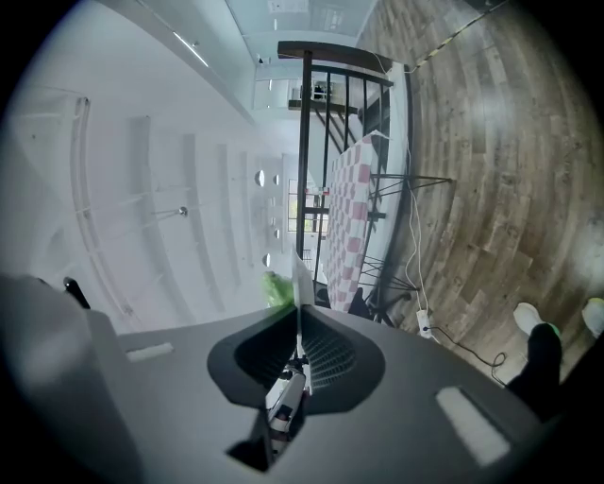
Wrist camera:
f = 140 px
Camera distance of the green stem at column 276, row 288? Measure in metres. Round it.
0.11 metres.
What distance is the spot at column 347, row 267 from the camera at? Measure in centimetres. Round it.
80 centimetres.
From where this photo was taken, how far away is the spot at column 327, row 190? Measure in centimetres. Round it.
112 centimetres.
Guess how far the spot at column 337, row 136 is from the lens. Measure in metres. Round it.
2.37 metres.
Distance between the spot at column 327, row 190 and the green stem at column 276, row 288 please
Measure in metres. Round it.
1.12 metres.
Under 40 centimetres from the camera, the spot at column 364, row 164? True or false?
False.
